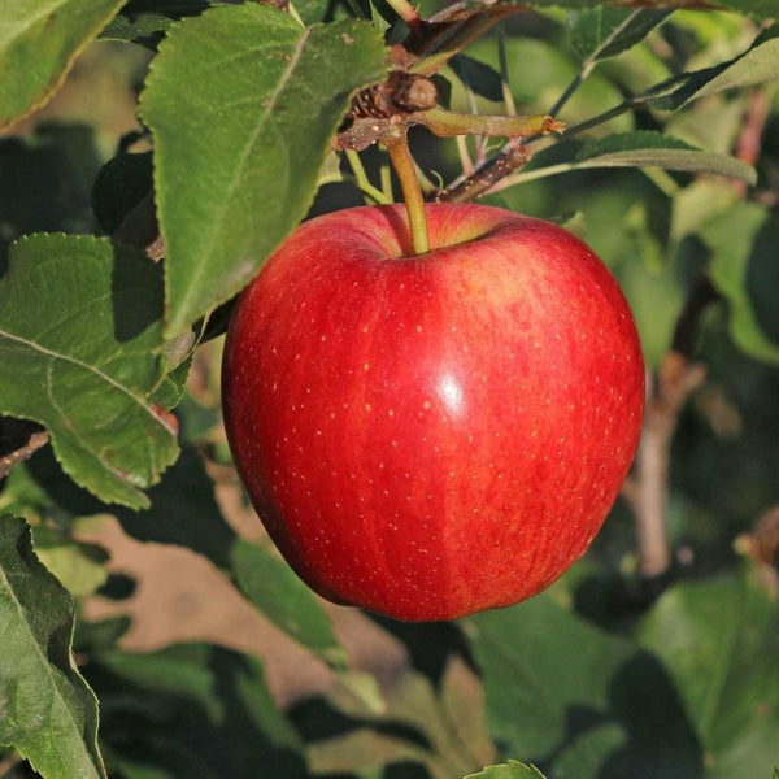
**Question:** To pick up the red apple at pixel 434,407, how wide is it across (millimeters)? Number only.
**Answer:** 72

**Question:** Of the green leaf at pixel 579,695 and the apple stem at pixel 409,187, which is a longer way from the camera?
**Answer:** green leaf

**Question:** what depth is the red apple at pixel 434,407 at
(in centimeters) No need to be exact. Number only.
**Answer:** 33

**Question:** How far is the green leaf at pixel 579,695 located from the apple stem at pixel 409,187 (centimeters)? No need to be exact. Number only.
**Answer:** 22

